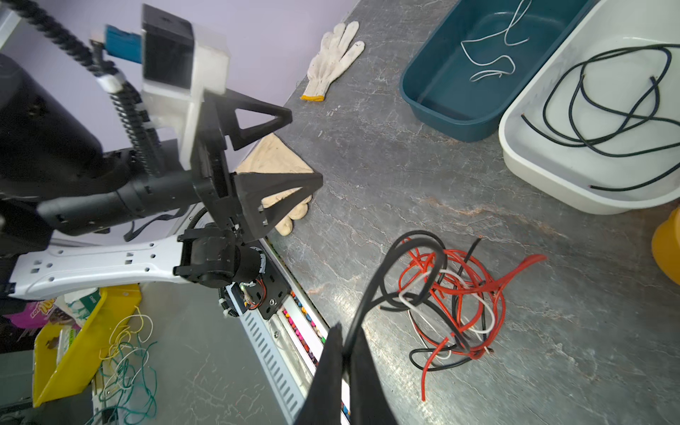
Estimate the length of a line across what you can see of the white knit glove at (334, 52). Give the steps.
Real size ≈ 20.1 cm
Edge pixels: (303, 92), (358, 23)
Size in pixels = √((358 - 303)² + (92 - 23)²) = 88 px
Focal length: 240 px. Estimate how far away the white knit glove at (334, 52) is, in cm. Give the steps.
Distance = focal length × real size / size in pixels = 240 × 20.1 / 88 = 54.8 cm
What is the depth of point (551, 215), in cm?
29.4
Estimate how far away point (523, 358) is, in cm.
26.7
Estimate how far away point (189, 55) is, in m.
0.146
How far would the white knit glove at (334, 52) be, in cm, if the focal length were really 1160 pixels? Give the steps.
Distance = focal length × real size / size in pixels = 1160 × 20.1 / 88 = 265.0 cm
